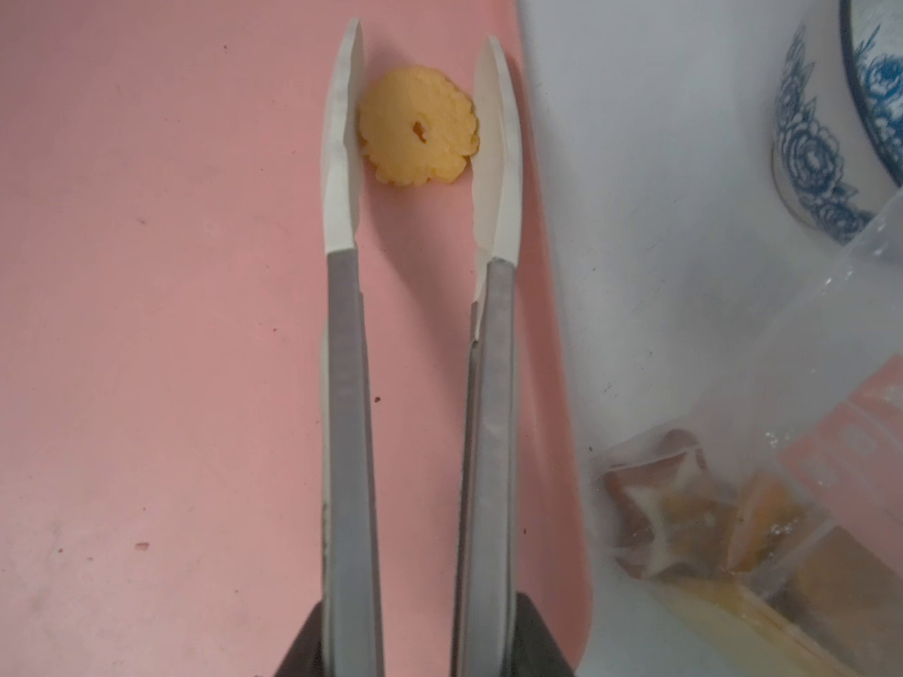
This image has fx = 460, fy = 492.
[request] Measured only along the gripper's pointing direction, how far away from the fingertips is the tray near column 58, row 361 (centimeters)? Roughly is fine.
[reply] It's 6 cm.
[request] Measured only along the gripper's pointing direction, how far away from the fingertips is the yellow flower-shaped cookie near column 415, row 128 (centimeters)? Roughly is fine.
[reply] It's 12 cm.
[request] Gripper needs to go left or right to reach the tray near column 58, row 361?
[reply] It's left for the tray near column 58, row 361.
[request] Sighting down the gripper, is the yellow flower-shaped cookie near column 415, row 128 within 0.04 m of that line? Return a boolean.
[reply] False
